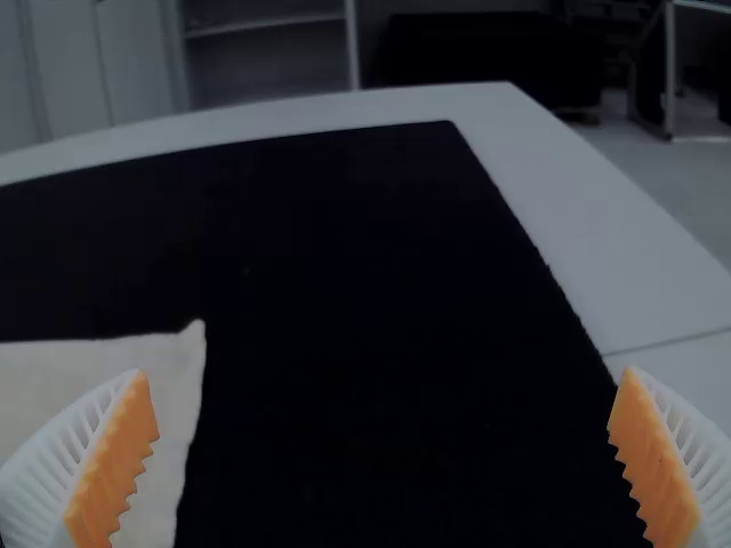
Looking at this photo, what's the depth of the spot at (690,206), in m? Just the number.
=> 2.28
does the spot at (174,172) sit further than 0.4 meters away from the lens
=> yes
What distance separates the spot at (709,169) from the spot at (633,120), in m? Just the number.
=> 0.75
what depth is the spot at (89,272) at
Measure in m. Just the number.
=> 0.56
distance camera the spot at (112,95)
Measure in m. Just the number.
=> 3.36
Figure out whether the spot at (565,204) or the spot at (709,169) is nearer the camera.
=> spot at (565,204)
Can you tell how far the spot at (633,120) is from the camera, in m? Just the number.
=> 3.26
